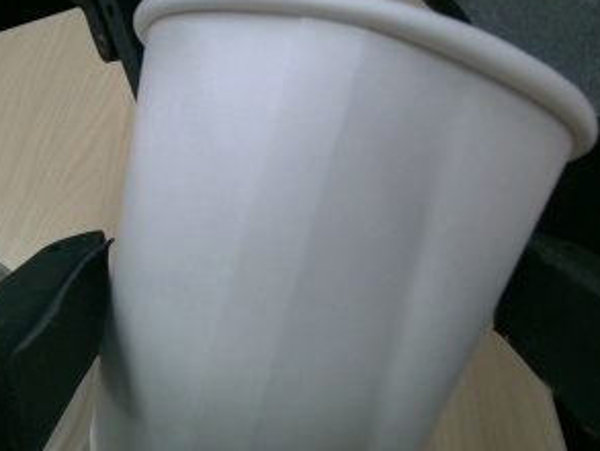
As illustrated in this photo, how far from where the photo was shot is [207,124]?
0.06m

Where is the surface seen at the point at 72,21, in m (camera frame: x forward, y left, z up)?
(0.439, 0.237, 0.213)

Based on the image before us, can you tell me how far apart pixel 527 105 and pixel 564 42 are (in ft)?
4.09

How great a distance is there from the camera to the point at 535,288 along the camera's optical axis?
0.266 ft

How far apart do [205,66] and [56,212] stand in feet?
0.86

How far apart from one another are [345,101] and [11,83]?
18.20 inches

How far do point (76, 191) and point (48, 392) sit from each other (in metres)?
0.25

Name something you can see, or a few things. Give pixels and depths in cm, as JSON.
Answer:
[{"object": "cup", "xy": [336, 261], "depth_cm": 5.7}]

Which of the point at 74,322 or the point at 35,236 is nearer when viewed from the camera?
the point at 74,322

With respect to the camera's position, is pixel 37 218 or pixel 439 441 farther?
pixel 37 218

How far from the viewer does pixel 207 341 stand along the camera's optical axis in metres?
0.06

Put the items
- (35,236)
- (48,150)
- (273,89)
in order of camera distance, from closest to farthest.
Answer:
(273,89) < (35,236) < (48,150)

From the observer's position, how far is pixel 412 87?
5.2 cm

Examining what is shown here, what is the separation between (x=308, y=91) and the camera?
52mm

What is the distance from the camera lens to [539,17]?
114.3 cm

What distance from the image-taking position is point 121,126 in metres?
0.31

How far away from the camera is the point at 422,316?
6.4 centimetres

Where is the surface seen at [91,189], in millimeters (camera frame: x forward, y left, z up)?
(284, 139, 24)
